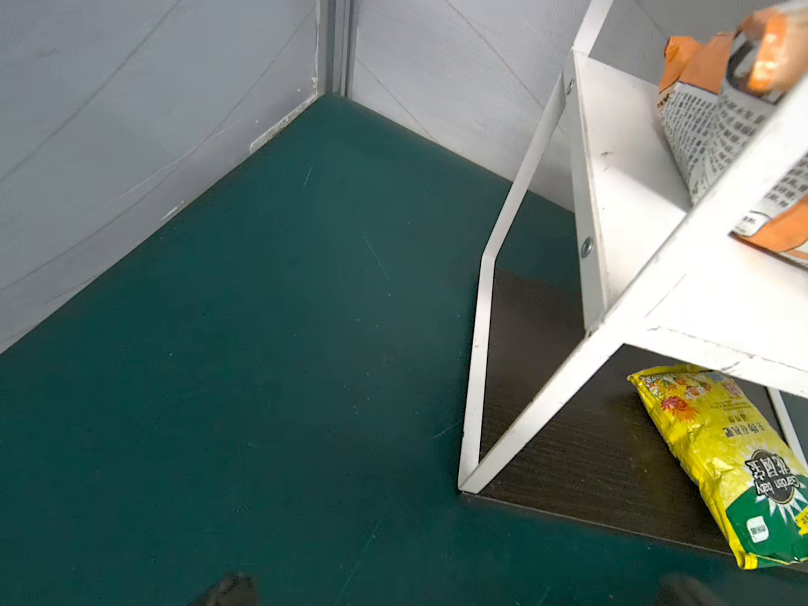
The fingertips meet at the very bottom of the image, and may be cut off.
the small yellow-green bag at x=734, y=467 L/R of the gripper: Right
the small yellow-green bag at x=734, y=467 depth along approach from fingertips: 6.3 inches
